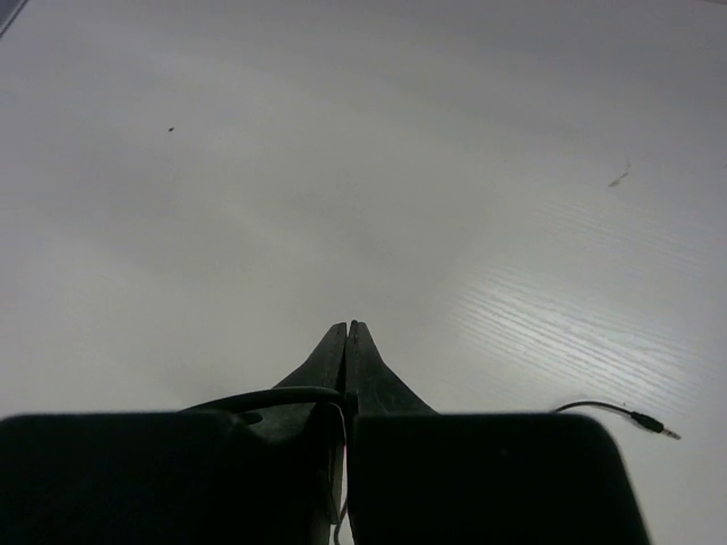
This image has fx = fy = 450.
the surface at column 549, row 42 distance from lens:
38.9 cm
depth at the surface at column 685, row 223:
33.0 cm
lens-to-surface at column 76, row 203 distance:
41.9 cm
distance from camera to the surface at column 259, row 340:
35.5 cm
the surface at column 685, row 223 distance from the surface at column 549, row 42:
19.2 cm
